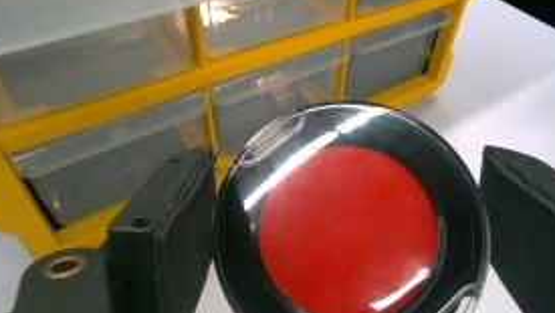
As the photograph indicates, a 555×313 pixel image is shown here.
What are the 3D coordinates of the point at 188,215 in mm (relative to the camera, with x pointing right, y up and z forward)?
(-16, -10, 78)

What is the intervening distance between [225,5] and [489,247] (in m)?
0.230

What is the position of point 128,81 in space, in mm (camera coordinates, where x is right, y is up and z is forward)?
(-88, 44, 265)

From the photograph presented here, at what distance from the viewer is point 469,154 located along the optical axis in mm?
402

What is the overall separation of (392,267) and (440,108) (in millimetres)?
404

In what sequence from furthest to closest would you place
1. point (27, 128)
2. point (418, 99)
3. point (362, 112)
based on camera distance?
point (418, 99)
point (27, 128)
point (362, 112)

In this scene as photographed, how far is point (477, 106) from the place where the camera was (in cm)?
45.1

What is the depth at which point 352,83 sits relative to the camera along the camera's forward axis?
39.0 centimetres

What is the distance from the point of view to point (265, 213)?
85 mm

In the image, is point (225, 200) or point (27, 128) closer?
point (225, 200)

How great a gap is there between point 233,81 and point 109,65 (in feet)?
0.264

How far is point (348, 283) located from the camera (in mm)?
80

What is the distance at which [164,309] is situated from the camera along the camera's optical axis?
2.73 inches

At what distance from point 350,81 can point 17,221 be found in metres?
0.270

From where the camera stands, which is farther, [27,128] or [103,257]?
[27,128]

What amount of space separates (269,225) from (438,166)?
35 millimetres

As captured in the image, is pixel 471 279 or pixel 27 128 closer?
pixel 471 279

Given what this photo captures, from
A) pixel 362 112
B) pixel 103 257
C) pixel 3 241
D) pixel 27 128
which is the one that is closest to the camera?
pixel 103 257

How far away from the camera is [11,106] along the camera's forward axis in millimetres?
235

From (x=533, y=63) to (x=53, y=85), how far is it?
1.672 feet

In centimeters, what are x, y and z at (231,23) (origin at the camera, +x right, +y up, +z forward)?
(-2.9, 8.5, 27.9)

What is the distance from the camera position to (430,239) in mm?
81

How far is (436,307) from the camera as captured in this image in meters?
0.077
